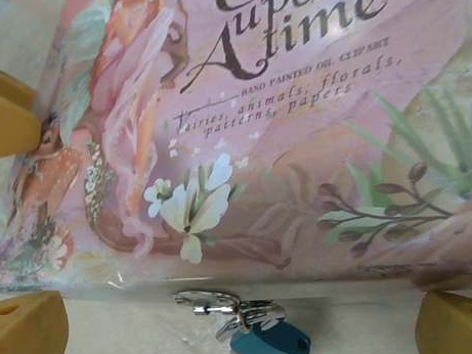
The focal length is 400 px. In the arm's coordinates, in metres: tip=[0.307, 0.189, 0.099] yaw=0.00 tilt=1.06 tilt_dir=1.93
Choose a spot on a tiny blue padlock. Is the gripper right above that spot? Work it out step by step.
Tiny blue padlock: at (273, 347)
Going straight down, the gripper lands at: (360, 339)
Offset right in the picture ≈ -0.023 m
Offset up in the picture ≈ -0.004 m
Picture right, in the arm's axes = (cos(yaw), sin(yaw)) = (cos(0.00), sin(0.00)) = (1.000, 0.000)
Picture up, in the arm's axes = (-sin(yaw), cos(yaw)) = (0.000, 1.000)
Move = offset right × picture right + offset up × picture up = -0.023 × (1.000, 0.000) + (-0.004) × (0.000, 1.000) = (-0.023, -0.004) m
New position = tip + move = (0.307, 0.189) + (-0.023, -0.004) = (0.284, 0.185) m
Length of the move = √((-0.023)² + (-0.004)²) = 0.023 m
Lined up (within 0.02 m)? 0.023 ≥ 0.02, so no
